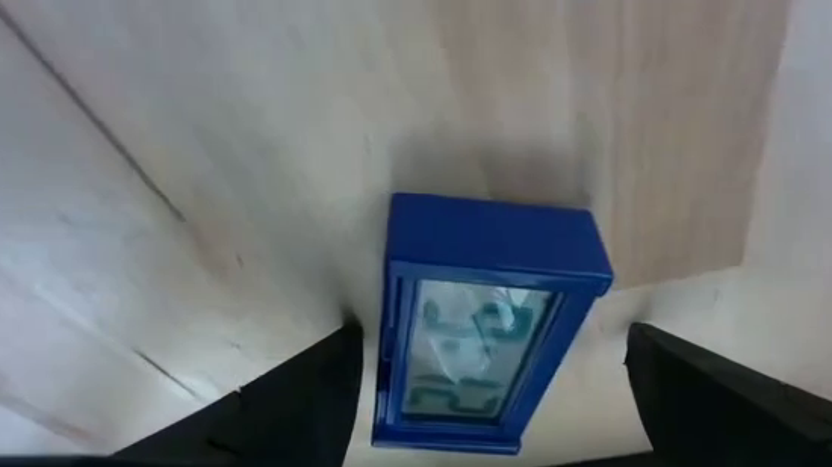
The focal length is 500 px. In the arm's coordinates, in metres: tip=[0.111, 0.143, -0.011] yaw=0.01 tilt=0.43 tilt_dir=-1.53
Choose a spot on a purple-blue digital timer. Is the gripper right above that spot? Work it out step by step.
Purple-blue digital timer: pixel (498, 266)
Where the gripper would land: (505, 351)
Gap right in the image ≈ -0.005 m
Gap up in the image ≈ 0.036 m
Image right, in the arm's axes = (cos(yaw), sin(yaw)) = (cos(0.01), sin(0.01)) = (1.000, 0.010)
Image up, in the arm's axes = (-sin(yaw), cos(yaw)) = (-0.010, 1.000)
Move = gap right × image right + gap up × image up = -0.005 × (1.000, 0.010) + 0.036 × (-0.010, 1.000) = (-0.005, 0.036) m
New position = tip + move = (0.111, 0.143) + (-0.005, 0.036) = (0.106, 0.179) m
Distance to move = √((-0.005)² + 0.036²) = 0.036 m
Lined up (within 0.02 m)? 0.036 ≥ 0.02, so no
